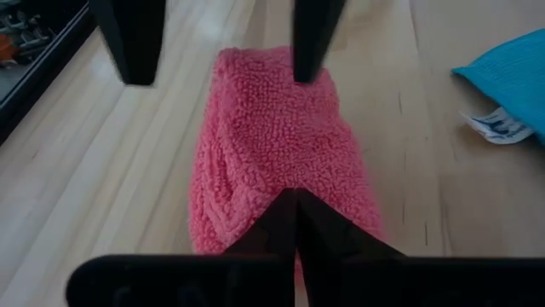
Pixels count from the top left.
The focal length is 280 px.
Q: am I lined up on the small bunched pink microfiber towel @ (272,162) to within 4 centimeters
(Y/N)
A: Y
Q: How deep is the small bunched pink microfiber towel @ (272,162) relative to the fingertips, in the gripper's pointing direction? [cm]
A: 1.3
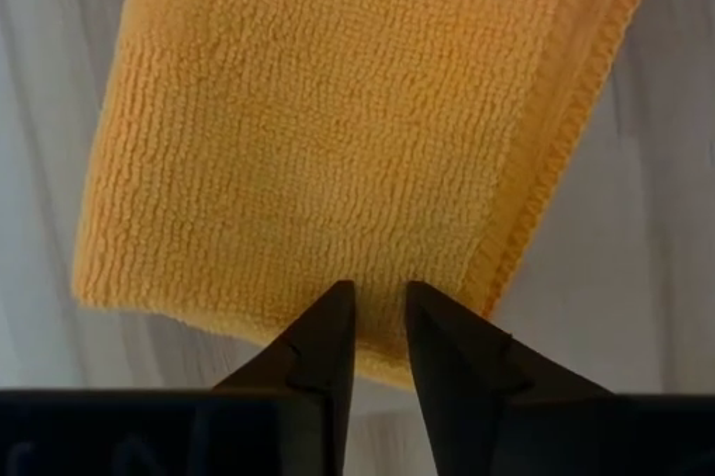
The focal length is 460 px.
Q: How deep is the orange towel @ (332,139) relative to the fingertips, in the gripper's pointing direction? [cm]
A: 0.9
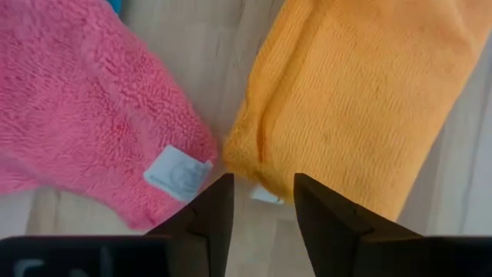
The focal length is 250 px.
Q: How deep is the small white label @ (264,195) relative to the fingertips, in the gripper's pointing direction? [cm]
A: 2.8
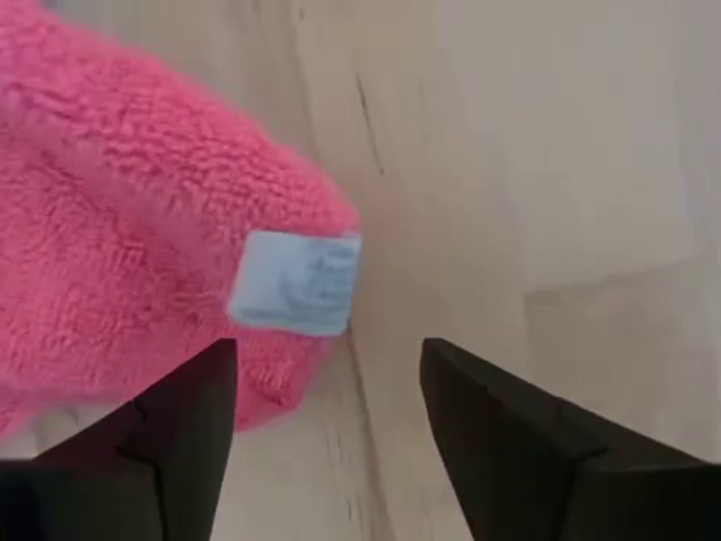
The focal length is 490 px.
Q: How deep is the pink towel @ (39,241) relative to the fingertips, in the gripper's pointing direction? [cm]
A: 0.8
